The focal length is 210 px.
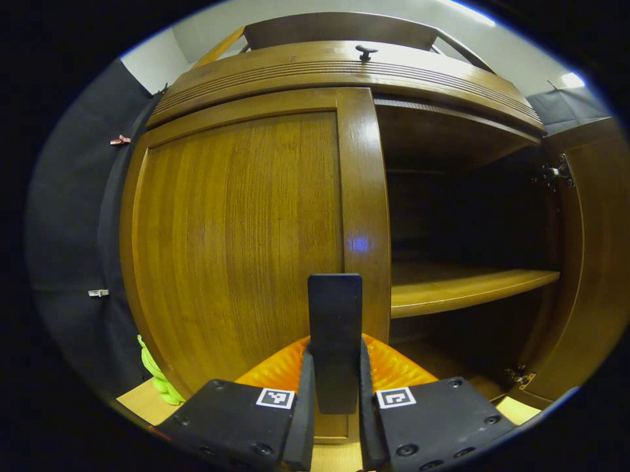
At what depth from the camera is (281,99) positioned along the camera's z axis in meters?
0.163

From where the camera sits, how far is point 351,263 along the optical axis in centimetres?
15.6

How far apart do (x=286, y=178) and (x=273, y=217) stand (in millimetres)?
38

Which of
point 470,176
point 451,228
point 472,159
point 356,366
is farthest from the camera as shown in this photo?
point 451,228

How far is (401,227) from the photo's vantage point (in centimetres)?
53.0

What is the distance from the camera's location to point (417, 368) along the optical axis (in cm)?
7.9

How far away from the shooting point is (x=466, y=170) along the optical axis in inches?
14.77

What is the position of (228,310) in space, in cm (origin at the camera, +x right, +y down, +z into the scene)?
(-8.2, 7.7, 17.2)

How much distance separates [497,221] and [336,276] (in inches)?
14.74

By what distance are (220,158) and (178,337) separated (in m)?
0.223

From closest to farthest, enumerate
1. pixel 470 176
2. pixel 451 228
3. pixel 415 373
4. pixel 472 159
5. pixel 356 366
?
pixel 415 373 < pixel 356 366 < pixel 472 159 < pixel 470 176 < pixel 451 228

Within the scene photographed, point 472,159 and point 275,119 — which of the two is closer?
point 275,119

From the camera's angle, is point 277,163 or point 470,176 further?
point 470,176

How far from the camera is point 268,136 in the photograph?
166mm

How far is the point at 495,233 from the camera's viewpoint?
29.2 centimetres

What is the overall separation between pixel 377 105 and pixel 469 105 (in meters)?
0.121

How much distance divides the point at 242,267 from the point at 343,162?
0.423 feet

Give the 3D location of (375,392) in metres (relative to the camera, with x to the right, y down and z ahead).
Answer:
(0.023, 0.075, 0.062)

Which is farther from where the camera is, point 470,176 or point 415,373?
point 470,176

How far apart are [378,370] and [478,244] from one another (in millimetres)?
419

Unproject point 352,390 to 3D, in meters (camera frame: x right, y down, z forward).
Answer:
(0.022, 0.117, 0.102)

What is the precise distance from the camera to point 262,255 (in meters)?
0.169

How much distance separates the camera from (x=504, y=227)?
0.262 m
